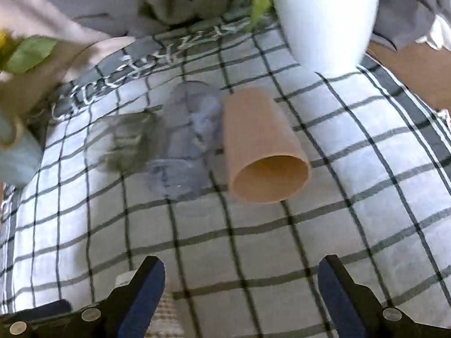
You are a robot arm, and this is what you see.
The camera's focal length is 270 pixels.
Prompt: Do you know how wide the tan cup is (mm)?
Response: 65

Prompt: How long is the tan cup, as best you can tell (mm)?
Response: 117

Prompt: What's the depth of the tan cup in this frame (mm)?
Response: 208

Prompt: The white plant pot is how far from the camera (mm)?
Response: 231

